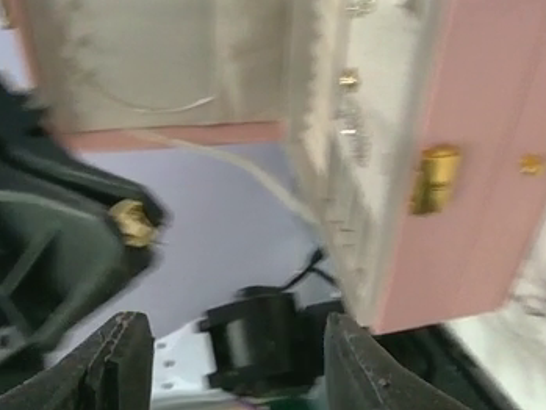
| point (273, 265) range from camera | 88.3 cm |
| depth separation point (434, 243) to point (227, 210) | 51.2 cm |
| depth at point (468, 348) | 44.0 cm |
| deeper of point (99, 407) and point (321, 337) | point (321, 337) |
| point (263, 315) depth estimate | 54.6 cm |
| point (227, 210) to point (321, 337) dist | 30.8 cm |
